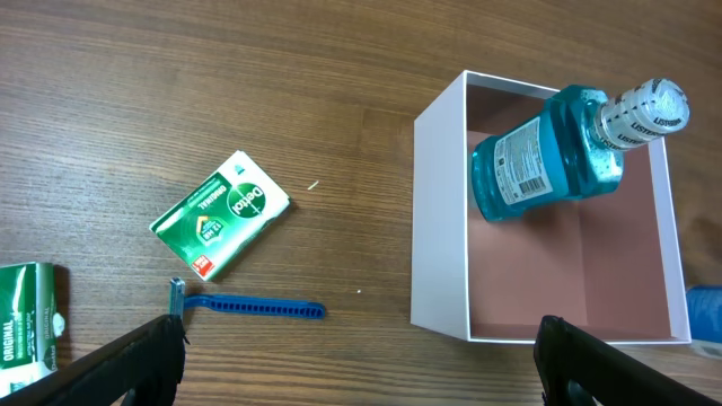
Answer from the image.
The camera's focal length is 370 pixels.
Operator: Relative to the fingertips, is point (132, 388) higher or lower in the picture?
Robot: Point (132, 388) is lower in the picture.
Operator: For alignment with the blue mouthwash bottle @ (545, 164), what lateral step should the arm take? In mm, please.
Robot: My estimate is 132 millimetres right.
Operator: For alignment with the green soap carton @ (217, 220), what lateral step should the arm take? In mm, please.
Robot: My estimate is 104 millimetres left.
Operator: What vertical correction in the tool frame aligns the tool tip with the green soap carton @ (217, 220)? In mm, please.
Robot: Shift 55 millimetres down.
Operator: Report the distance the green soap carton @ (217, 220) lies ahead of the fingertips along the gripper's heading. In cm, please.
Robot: Something like 16.2 centimetres.
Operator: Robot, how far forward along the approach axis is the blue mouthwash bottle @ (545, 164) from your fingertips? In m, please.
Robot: Close to 0.176 metres.
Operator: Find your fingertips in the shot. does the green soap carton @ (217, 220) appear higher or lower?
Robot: In the shot, the green soap carton @ (217, 220) appears higher than the fingertips.
